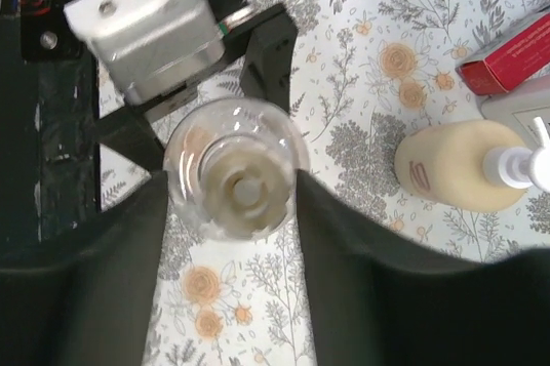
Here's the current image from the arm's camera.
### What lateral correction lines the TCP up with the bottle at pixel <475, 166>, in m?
Right 0.186 m.

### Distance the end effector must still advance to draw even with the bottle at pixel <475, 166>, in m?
0.094 m.

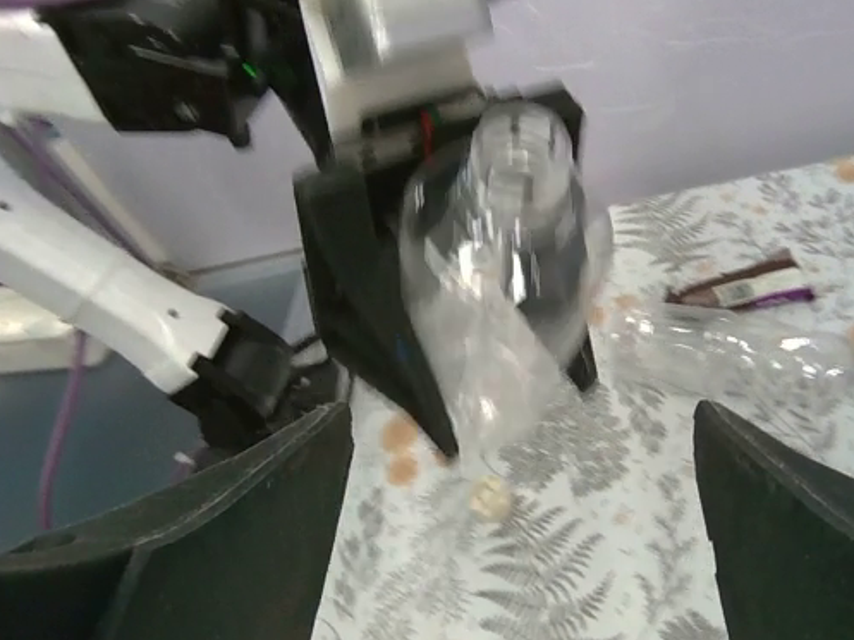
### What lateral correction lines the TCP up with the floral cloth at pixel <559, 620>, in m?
Right 0.022 m.

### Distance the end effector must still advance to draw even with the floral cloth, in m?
0.062 m.

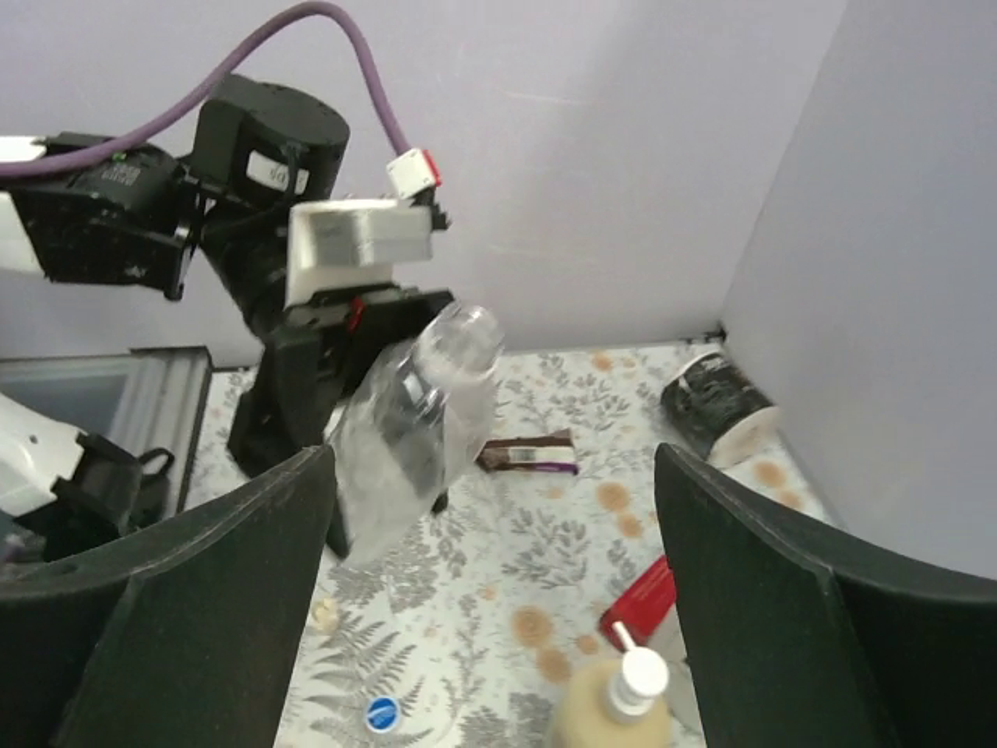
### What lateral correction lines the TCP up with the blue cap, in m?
Left 0.095 m.

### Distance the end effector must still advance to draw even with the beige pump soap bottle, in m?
0.011 m.

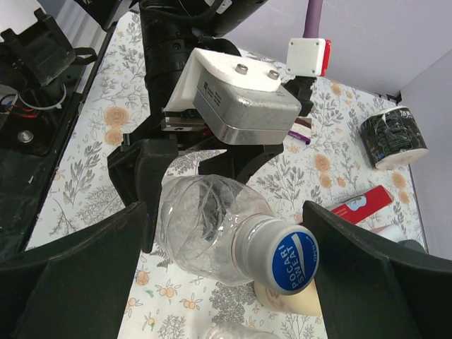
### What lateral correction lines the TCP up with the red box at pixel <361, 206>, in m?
Right 0.244 m.

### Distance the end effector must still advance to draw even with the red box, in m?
0.192 m.

